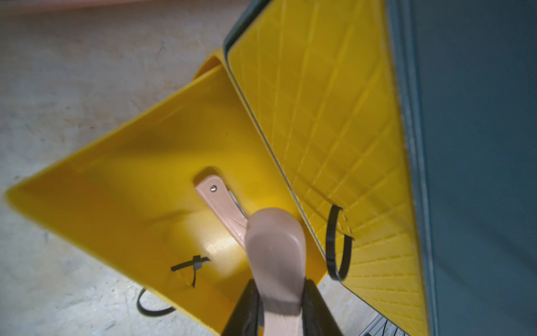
Looking through the camera, the surface at [84, 72] is about eleven centimetres away.
The difference in camera distance, the drawer at pixel [131, 174] minus the surface at [359, 139], is seven centimetres.
The estimated distance from the drawer at pixel [131, 174] to the surface at [216, 178] is six centimetres.
Seen from the camera, of the surface at [69, 300] and the surface at [256, 56] the further one is the surface at [69, 300].
Between the surface at [216, 178] and the surface at [447, 252], the one that lies farther from the camera is the surface at [216, 178].
The surface at [403, 201] and the surface at [447, 252] sit about two centimetres from each other.
From the look of it, the surface at [403, 201] is six centimetres from the camera.
A string stretched from the surface at [84, 72] to the surface at [256, 56] would measure twelve centimetres.
